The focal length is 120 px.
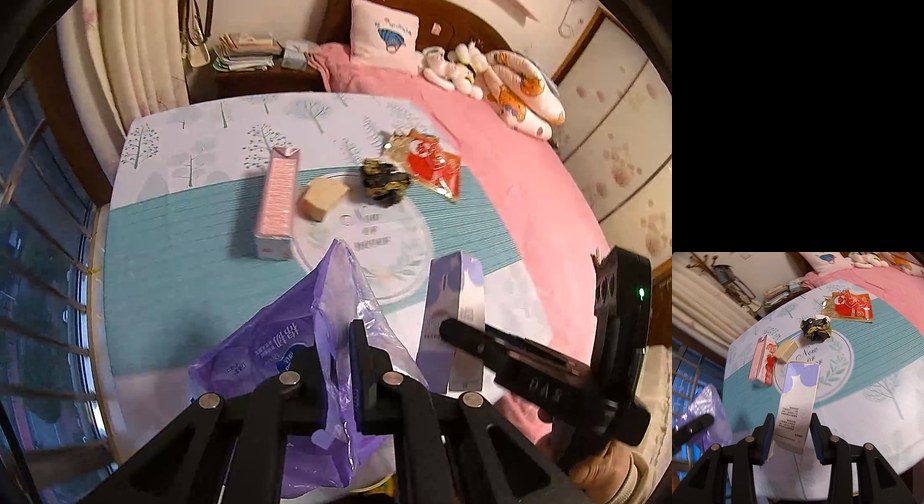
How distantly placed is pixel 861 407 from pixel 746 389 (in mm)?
305

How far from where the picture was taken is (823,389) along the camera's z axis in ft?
0.747

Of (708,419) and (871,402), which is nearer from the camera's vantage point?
(708,419)

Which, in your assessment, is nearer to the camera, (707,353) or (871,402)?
(871,402)

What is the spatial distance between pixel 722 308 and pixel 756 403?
2.375ft

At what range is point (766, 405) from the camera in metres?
0.274

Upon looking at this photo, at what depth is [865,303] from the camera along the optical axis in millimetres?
241

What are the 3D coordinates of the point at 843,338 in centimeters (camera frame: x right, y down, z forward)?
(10.6, -9.4, 25.4)

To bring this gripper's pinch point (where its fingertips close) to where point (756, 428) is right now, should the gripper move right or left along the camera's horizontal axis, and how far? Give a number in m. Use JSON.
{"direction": "left", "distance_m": 0.029}

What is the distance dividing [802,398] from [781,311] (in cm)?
44.2

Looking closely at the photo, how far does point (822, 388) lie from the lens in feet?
0.751

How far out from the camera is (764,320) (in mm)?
469

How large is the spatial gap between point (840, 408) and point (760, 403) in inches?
7.56

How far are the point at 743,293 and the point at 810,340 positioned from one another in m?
0.985

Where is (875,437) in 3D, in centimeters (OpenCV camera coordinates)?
(13.1, 9.5, 14.8)

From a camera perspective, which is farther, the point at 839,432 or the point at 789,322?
the point at 789,322

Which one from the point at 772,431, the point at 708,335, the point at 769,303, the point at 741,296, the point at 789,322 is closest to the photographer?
the point at 772,431

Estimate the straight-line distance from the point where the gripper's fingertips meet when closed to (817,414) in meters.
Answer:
0.098

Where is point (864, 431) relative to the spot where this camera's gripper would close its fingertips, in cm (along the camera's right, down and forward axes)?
(11.8, 4.3, 3.5)

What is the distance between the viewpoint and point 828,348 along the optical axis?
261 millimetres

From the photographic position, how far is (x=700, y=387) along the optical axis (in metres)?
0.550

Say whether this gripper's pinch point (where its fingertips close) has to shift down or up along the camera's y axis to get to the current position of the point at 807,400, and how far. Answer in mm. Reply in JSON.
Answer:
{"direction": "up", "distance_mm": 24}

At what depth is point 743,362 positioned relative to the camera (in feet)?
1.326

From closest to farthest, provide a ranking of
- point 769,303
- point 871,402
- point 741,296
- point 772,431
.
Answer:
1. point 772,431
2. point 871,402
3. point 741,296
4. point 769,303

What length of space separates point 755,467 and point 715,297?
929 millimetres

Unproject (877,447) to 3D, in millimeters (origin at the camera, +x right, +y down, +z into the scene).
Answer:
(134, 111, 138)

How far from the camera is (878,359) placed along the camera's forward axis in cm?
19.7
